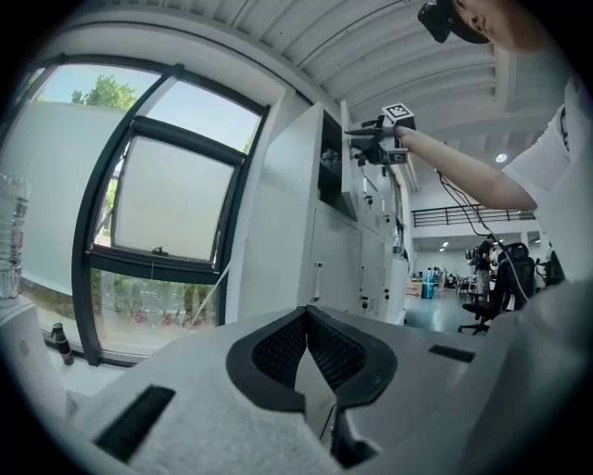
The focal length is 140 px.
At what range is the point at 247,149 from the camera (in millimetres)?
950

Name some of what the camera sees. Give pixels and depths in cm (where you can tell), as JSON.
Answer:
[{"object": "locker", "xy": [277, 233], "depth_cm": 45.1}, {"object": "door", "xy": [346, 177]}]

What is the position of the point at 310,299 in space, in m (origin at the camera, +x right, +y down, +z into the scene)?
(0.028, 0.164, 0.356)

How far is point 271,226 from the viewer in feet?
1.62

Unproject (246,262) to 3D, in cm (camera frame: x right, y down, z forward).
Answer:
(-24.4, 11.2, 61.4)

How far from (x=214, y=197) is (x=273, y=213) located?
704mm

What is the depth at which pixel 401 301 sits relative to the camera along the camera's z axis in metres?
1.03

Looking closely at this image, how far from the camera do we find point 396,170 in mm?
4339

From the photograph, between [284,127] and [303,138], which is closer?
[303,138]

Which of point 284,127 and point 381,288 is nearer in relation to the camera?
point 381,288

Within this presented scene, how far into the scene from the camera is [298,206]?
39.1 centimetres

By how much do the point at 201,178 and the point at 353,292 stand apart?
1163 mm

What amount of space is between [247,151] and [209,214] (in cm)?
55.5

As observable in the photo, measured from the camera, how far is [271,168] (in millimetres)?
618

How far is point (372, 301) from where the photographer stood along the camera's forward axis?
652 millimetres

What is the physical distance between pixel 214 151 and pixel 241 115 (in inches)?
20.83

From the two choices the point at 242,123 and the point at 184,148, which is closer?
the point at 184,148

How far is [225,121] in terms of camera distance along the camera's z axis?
0.89 metres
